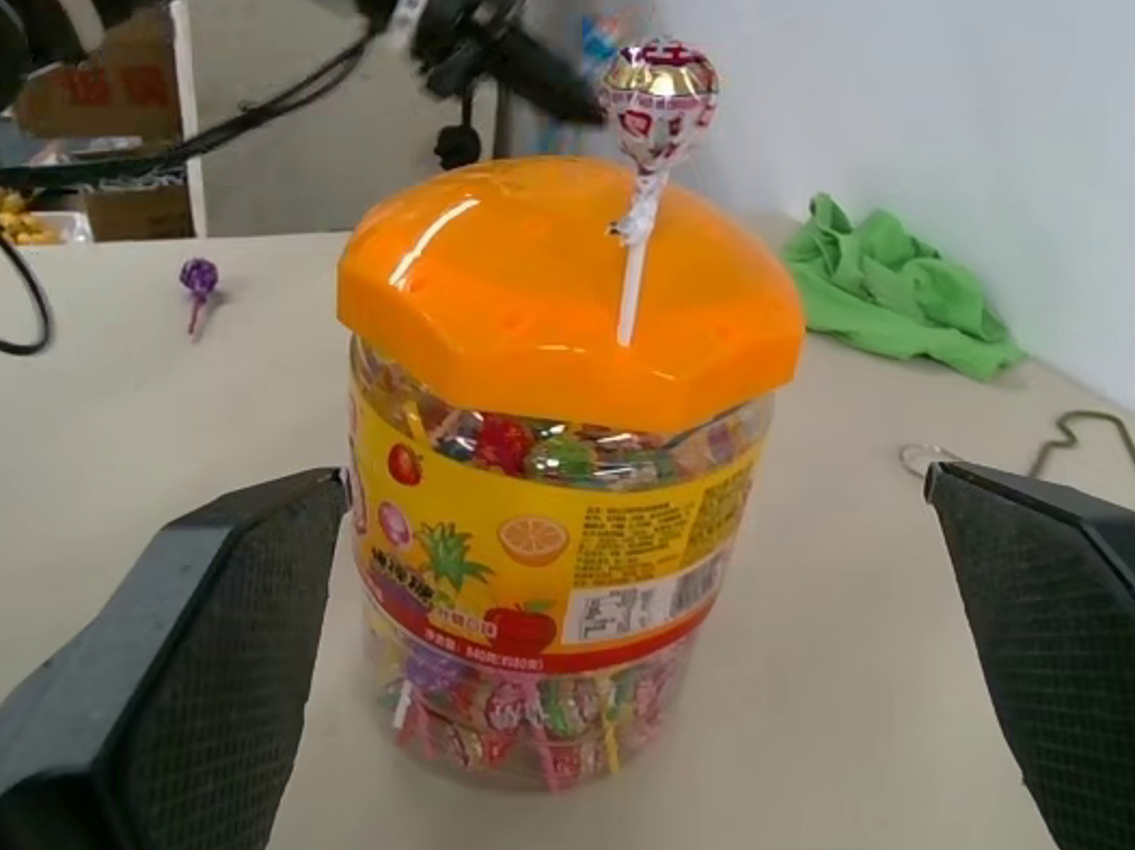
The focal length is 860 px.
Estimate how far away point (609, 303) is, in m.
0.219
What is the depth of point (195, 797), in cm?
6.4
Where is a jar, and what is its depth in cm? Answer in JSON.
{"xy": [553, 475], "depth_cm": 23.3}
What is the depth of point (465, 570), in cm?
25.2
